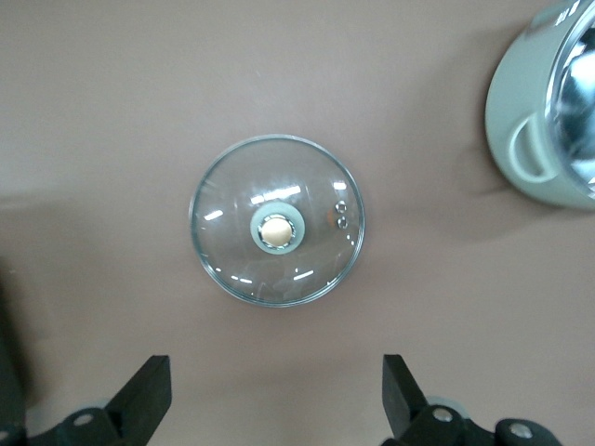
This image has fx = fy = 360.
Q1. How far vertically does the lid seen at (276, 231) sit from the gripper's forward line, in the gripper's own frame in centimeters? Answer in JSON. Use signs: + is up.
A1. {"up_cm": 3.0}

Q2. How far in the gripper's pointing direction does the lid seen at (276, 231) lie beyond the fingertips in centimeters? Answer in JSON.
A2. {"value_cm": 29.7}

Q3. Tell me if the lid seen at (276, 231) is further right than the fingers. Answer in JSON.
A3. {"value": false}

